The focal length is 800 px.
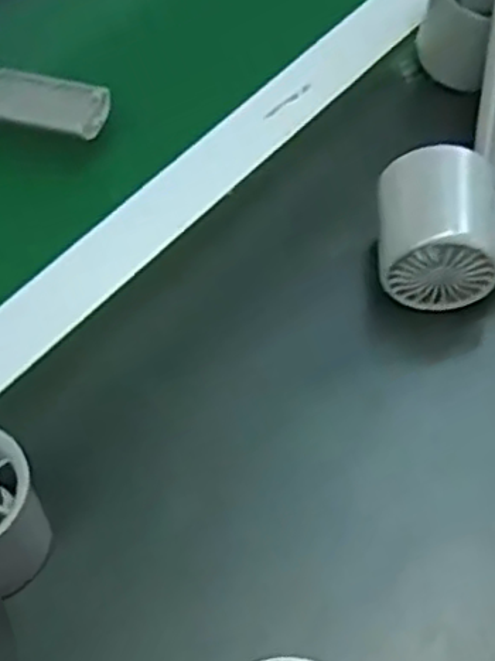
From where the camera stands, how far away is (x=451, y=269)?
0.357 meters

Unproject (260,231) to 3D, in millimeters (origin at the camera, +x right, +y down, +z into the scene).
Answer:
(8, -48, 410)

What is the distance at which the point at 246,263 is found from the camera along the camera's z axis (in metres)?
0.405

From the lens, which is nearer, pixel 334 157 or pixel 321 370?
pixel 321 370

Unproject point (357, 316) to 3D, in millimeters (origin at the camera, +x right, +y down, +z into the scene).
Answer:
(54, -6, 395)

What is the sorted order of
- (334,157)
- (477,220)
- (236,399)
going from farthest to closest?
(334,157)
(236,399)
(477,220)

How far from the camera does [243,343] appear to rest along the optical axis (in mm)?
397

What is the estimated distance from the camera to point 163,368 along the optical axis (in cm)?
39.0

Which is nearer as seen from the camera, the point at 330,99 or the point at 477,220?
the point at 477,220

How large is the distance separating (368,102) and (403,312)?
0.469 feet

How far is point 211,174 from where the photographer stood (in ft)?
1.506

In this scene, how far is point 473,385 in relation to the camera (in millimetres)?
371

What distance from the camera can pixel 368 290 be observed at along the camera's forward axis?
39.5 cm

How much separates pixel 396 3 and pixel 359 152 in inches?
4.36

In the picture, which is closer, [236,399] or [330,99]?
[236,399]

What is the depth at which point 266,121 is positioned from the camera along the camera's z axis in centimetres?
47.2

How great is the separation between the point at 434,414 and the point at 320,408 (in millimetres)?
55

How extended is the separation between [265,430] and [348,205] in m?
0.121

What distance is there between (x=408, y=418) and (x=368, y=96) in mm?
196

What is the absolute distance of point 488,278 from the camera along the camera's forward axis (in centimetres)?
35.9

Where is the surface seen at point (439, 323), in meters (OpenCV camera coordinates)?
(0.093, -0.003, 0.385)

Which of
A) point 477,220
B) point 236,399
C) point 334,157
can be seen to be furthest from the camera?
point 334,157

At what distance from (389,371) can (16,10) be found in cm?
73.5
